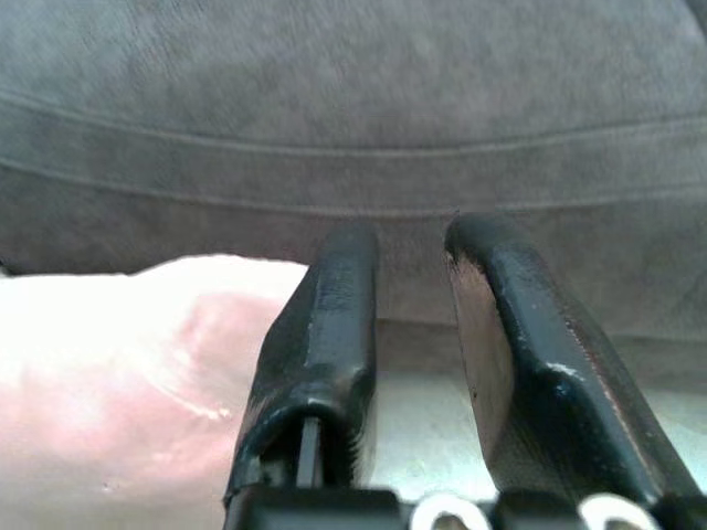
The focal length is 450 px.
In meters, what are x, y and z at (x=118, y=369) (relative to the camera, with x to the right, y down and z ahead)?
(-0.136, 0.067, 0.259)

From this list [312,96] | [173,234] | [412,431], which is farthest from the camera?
[412,431]

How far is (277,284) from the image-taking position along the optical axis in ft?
0.847

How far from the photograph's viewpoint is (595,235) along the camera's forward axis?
276 millimetres

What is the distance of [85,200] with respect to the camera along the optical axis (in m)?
0.280

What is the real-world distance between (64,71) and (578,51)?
0.972ft

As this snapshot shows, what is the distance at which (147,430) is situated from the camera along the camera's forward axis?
0.866 feet

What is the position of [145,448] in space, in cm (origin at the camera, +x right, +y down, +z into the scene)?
(-12.4, 11.7, 26.6)

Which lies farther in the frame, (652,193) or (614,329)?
(614,329)

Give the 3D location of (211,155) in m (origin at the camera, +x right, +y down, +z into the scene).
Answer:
(-0.082, -0.058, 0.262)

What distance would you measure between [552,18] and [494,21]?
3.8 centimetres

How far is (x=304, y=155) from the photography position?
10.23 inches

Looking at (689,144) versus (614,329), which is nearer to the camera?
(689,144)

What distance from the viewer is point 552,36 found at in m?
0.263

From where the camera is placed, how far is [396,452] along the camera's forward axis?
510mm

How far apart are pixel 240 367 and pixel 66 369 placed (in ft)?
0.332

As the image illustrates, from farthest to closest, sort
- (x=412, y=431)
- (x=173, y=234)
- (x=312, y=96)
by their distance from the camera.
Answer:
1. (x=412, y=431)
2. (x=173, y=234)
3. (x=312, y=96)

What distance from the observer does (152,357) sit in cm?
25.8

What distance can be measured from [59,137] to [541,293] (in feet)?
0.948

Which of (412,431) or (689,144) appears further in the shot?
(412,431)

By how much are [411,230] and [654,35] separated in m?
0.190

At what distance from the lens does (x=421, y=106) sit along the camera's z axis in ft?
0.824

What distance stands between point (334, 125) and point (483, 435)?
210 millimetres
